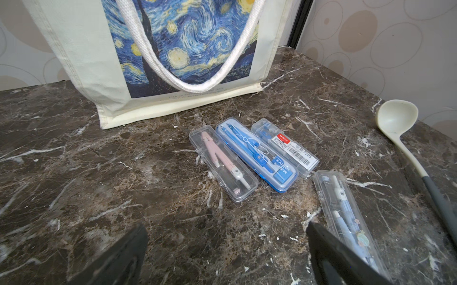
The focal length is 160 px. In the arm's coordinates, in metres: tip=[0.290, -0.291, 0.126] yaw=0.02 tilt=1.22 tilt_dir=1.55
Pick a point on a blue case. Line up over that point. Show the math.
Blue case: pixel (269, 164)
Going straight down, the gripper lands at: (216, 264)
Gap right in the image ≈ 0.077 m
Gap up in the image ≈ 0.118 m
Image right, in the arm's axes = (cos(yaw), sin(yaw)) = (cos(0.02), sin(0.02)) = (1.000, 0.020)
Image up, in the arm's axes = (-sin(yaw), cos(yaw)) = (-0.020, 1.000)
Move = gap right * image right + gap up * image up = 0.077 * (1.000, 0.020) + 0.118 * (-0.020, 1.000) = (0.075, 0.120) m
Target = tip + move = (0.290, -0.291) + (0.075, 0.120) = (0.365, -0.171) m
Distance to move = sqrt(0.075^2 + 0.120^2) = 0.142 m
Lined up already (within 0.02 m)? 0.142 >= 0.02, so no
